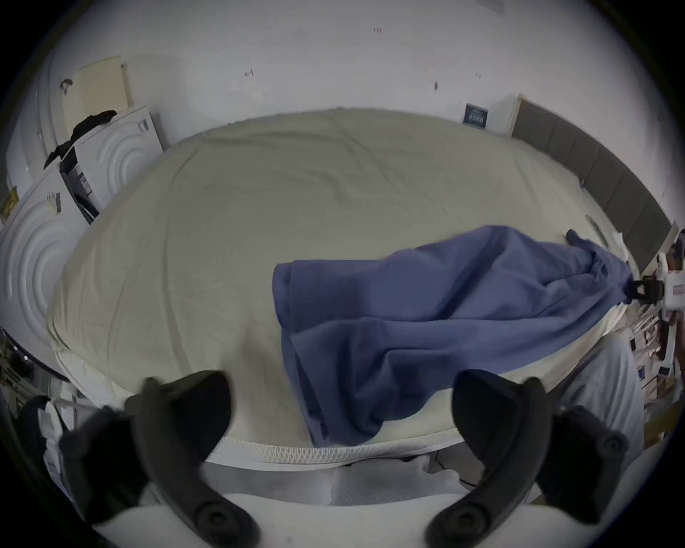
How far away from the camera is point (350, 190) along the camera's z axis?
0.308 metres

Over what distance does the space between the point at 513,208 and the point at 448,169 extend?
7.13 inches

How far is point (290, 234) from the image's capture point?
238mm

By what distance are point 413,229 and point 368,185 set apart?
0.414 feet

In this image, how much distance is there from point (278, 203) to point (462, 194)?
13.43 inches

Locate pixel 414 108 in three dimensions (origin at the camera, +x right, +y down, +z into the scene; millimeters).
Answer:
(391, -914, 824)

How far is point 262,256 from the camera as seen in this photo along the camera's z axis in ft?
0.704

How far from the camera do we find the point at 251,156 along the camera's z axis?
1.393 feet

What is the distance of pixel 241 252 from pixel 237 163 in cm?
33.3

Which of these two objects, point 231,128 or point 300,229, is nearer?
point 300,229

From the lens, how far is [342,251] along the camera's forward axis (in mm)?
222

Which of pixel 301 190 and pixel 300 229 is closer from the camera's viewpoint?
pixel 300 229

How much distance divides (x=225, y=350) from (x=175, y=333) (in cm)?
6.3

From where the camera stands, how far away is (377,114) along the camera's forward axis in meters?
0.605

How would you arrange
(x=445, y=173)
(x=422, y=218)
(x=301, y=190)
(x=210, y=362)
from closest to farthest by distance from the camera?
(x=210, y=362) < (x=422, y=218) < (x=301, y=190) < (x=445, y=173)

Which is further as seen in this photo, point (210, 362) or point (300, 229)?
point (300, 229)

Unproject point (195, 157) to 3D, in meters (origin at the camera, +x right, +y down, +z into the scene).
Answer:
(-0.501, -0.402, 0.493)

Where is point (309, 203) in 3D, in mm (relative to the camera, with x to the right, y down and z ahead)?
(-48, -104, 281)

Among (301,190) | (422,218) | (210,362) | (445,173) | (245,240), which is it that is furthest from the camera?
(445,173)

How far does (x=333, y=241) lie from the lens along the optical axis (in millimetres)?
232

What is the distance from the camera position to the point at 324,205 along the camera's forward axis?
0.913 feet

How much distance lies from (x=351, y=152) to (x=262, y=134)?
35.6 cm

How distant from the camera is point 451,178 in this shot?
37.5cm
